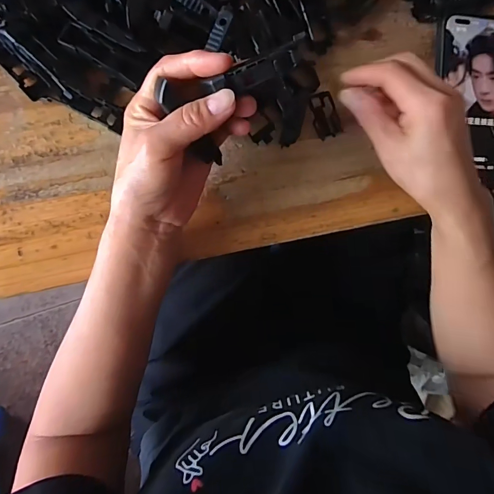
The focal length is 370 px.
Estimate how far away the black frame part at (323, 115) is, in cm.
31.9
